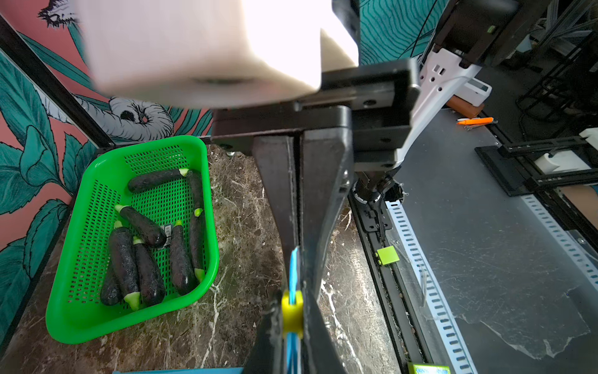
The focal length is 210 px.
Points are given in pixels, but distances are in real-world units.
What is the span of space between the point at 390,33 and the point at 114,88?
687 mm

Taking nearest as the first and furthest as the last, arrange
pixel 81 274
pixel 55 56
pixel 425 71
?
1. pixel 425 71
2. pixel 81 274
3. pixel 55 56

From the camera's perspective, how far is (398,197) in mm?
552

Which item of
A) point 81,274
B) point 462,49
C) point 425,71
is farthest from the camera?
point 81,274

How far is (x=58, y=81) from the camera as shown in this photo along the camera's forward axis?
1.768ft

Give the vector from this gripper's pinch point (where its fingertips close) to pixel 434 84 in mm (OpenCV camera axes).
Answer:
(212, -186, 219)

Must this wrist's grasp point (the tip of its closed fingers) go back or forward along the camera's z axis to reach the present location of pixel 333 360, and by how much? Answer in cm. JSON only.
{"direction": "back", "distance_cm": 3.6}

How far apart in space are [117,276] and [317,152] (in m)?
0.505

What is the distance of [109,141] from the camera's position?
696 millimetres

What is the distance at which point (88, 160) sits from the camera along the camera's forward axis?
0.641 metres

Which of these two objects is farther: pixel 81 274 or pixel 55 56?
pixel 55 56

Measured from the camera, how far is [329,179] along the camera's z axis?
0.086m

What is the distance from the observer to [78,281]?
0.376 meters

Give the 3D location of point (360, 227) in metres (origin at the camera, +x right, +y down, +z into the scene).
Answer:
(0.164, 0.106, 0.511)

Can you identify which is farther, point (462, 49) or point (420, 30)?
point (420, 30)

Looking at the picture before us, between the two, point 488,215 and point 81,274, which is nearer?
point 81,274

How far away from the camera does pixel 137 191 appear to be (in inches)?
21.27

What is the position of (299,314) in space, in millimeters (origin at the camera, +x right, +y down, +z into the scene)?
(2, 49, 83)

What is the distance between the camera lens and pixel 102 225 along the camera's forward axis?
0.458 metres

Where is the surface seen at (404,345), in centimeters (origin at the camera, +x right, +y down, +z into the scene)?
(20.8, 28.7, 39.1)

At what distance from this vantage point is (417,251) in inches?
18.96

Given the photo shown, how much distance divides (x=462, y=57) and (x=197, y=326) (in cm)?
59.9

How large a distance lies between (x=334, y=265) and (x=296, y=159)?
423 mm

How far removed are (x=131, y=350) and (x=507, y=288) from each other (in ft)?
2.470

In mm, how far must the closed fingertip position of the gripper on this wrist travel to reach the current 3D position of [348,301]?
392

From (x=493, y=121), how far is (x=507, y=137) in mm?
68

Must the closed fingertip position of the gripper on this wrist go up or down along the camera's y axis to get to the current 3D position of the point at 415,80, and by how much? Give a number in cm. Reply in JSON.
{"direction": "up", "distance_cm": 8.7}
